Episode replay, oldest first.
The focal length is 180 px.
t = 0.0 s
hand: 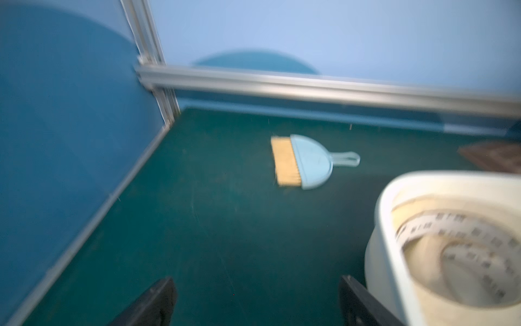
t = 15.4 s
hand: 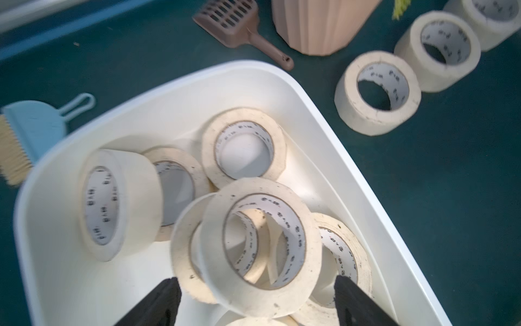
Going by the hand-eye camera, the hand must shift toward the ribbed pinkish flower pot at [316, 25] up.
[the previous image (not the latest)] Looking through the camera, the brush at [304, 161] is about 31cm away.
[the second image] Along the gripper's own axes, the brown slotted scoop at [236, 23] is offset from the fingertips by 3cm to the left, 15cm up and 31cm forward.
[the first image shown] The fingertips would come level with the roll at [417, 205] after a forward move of 9cm.
